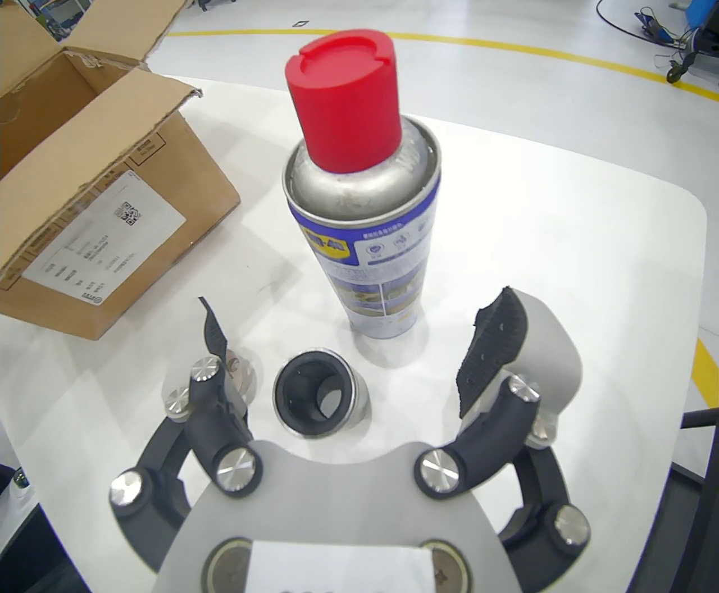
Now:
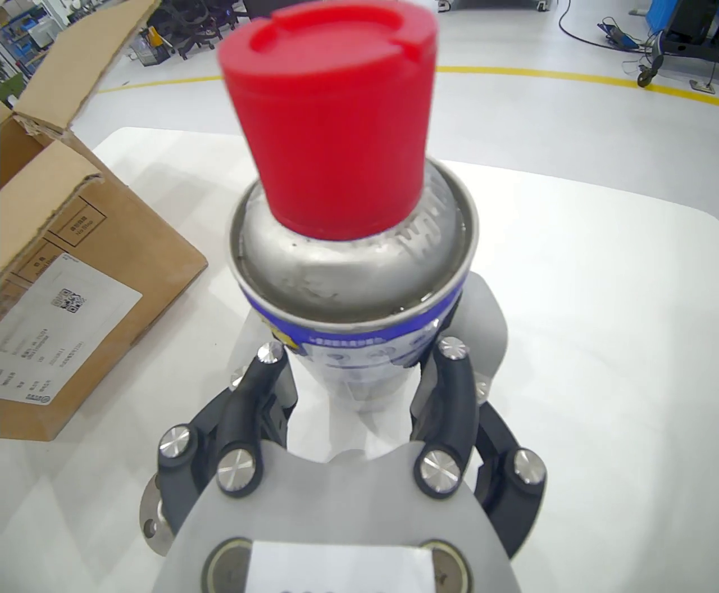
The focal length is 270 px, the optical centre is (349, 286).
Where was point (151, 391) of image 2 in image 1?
[191, 301]
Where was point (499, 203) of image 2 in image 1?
[504, 167]
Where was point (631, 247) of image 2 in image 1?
[613, 213]
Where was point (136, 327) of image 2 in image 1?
[178, 248]
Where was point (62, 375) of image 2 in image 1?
[114, 280]
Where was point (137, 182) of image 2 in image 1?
hidden
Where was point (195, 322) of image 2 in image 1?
[230, 248]
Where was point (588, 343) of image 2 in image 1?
[562, 284]
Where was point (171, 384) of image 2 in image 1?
[208, 296]
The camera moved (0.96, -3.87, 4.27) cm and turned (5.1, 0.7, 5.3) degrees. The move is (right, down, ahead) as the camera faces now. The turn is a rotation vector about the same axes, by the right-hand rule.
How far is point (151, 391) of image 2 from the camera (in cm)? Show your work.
Same point in image 1: (191, 301)
Lens distortion: small
Without the rotation = (191, 301) rotated by (-5.1, -0.7, -5.3) degrees = (188, 340)
Disparity in y = 340 - 391 = -51 px
Pixels from centre = 340 - 286 = 54 px
Depth = (focal length * move down - pixels from centre * move ahead) / disparity = (270 * (-3.87) - 54 * 4.27) / (-51) = (-1044.9 - 230.58) / (-51) = -1275.48 / (-51) = 25.0 cm
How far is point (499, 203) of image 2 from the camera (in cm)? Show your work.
Same point in image 1: (504, 167)
Lens distortion: too large to triangulate
Depth ~ 25.1 cm
